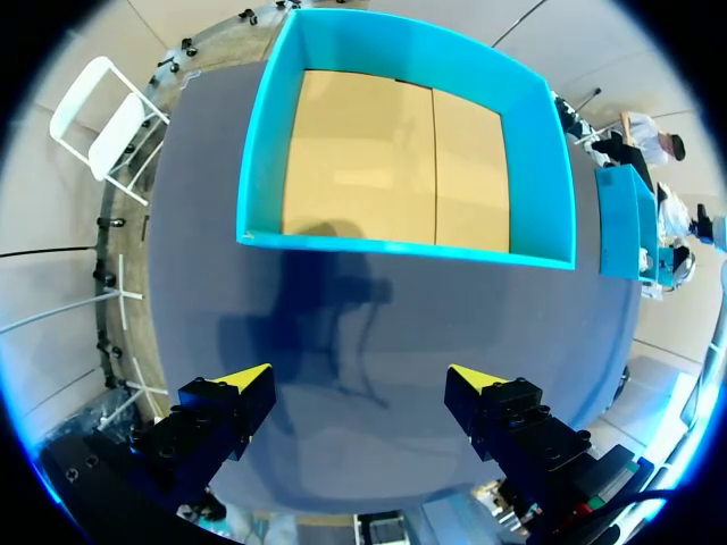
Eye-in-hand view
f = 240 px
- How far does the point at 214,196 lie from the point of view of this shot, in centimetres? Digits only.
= 28.1
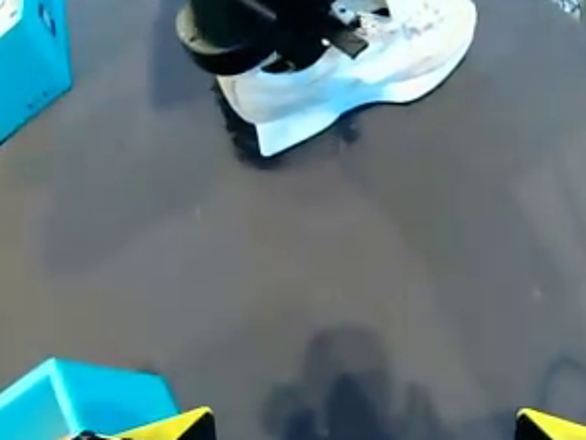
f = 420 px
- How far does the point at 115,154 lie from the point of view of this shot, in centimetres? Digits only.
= 43.7
